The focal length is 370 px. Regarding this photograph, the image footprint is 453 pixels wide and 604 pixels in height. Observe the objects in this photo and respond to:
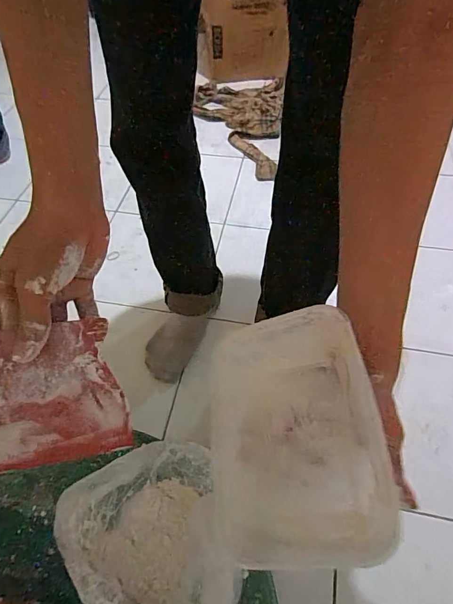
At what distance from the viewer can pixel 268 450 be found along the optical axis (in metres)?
0.296

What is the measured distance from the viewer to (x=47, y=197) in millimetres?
271

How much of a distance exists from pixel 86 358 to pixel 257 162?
3.209ft

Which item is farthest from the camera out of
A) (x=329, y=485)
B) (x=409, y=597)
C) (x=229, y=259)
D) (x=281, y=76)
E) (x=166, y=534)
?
(x=281, y=76)

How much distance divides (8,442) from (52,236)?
0.514 feet

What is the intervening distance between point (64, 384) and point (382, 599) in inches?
20.95

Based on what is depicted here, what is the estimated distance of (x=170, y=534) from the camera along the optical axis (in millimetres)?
321

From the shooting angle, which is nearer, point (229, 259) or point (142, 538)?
point (142, 538)

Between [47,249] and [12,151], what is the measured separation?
1145 millimetres

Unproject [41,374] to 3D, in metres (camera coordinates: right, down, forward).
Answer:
(-0.143, 0.056, 0.280)

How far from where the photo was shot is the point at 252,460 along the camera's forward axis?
294 mm

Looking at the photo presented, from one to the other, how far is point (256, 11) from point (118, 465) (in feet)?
5.032

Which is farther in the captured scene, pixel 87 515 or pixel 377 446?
pixel 87 515

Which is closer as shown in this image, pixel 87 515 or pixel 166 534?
pixel 87 515

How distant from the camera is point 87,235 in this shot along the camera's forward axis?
28.3 cm

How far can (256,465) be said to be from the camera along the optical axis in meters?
0.291

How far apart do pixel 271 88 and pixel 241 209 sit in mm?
596

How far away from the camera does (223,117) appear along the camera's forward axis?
1.288 meters

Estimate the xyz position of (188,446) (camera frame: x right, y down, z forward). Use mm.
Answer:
(-36, 139, 350)

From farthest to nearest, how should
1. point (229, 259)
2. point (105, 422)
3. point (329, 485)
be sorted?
point (229, 259) > point (105, 422) > point (329, 485)

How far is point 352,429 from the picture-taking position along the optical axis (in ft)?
0.914

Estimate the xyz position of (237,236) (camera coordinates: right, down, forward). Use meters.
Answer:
(0.029, -0.183, 1.079)

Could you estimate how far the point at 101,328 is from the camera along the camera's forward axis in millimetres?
297
